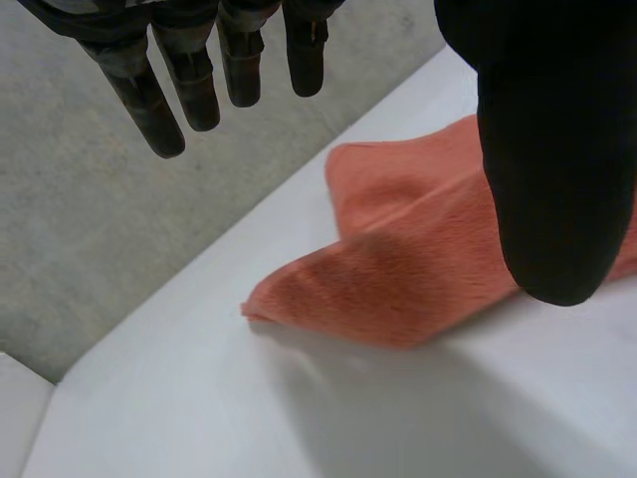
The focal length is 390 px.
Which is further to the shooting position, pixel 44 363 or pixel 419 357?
pixel 44 363

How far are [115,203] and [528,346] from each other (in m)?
0.536

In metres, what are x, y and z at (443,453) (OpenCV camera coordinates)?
(0.052, 0.089, 0.164)

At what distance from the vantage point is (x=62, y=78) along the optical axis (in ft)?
1.592

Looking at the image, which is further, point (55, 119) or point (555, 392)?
point (55, 119)

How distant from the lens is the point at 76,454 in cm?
35.4

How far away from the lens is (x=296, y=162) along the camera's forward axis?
0.630 m

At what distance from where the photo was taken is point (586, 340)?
0.537 ft

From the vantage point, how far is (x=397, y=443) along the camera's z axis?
0.589 ft

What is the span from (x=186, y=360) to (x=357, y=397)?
0.689ft

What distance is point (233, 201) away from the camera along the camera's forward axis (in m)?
0.605

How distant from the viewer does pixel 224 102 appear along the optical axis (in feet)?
1.854

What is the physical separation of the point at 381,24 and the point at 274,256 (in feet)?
1.478

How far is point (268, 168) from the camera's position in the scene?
0.615 metres

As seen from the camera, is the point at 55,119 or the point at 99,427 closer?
the point at 99,427

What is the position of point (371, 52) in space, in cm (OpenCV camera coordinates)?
(8.6, -31.1, 63.7)

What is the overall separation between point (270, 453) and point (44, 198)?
1.552ft

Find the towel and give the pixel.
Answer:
(418, 269)
